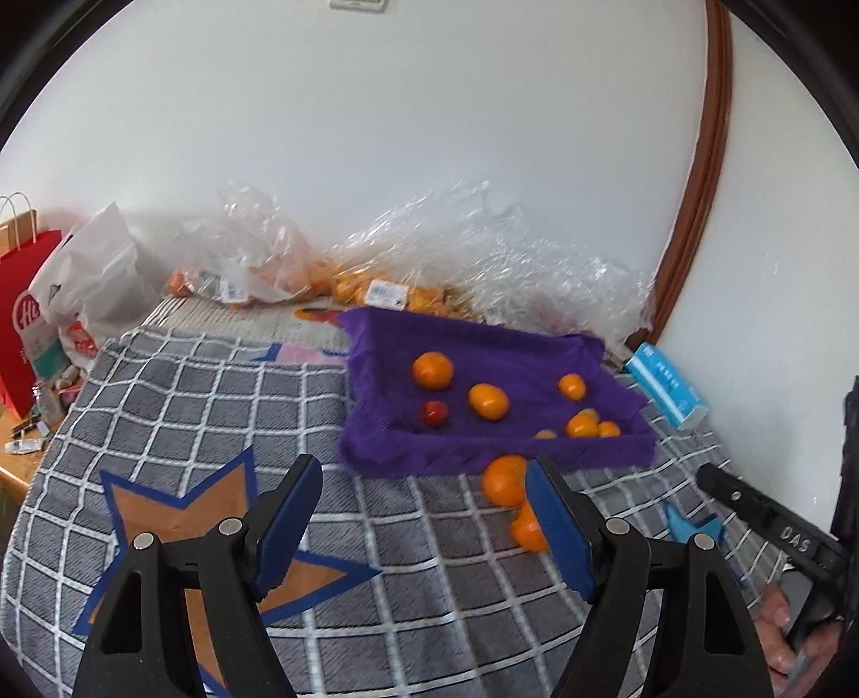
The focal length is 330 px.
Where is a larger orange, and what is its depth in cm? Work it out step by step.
Position in the image: (430, 369)
Edges: (412, 371), (453, 371)
Apparent size = 453 - 412 = 41 px
True size ≈ 4.0 cm
Depth = focal length * true size / apparent size = 330 * 4.0 / 41 = 32.2 cm
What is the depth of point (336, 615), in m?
0.14
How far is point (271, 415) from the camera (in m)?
0.25
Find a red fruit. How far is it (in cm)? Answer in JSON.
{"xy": [434, 413], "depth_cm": 27.3}
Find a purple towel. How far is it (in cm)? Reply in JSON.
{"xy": [386, 440], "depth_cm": 21.7}
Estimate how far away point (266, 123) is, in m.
0.35
